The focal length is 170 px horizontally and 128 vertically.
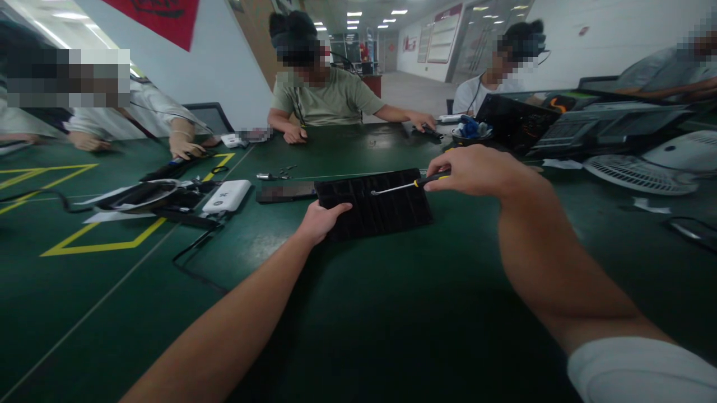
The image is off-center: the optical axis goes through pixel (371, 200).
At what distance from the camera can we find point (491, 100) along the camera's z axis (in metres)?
0.745

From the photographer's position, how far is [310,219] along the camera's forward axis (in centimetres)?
32.5

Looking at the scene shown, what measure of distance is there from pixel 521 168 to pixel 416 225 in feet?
0.776

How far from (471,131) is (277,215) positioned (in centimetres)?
81.0

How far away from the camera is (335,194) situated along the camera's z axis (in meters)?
0.362

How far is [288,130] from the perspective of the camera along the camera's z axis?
2.520 feet

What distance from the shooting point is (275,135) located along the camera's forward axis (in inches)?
34.55

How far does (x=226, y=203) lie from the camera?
452 mm

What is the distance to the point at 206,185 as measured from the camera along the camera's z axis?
56.9 centimetres

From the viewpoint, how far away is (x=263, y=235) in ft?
1.255

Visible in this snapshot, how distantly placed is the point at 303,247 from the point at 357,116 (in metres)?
1.138

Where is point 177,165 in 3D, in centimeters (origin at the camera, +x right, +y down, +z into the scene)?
(-73.5, -17.6, 65.9)

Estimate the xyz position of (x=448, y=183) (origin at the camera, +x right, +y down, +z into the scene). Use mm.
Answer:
(107, -32, 242)

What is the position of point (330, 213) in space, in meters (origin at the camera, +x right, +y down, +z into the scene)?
(-0.079, 0.033, 0.335)

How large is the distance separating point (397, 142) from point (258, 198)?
0.708 m

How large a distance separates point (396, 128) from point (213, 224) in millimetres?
955

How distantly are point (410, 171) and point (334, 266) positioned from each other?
0.307 meters

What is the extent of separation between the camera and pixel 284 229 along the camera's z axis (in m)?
0.400
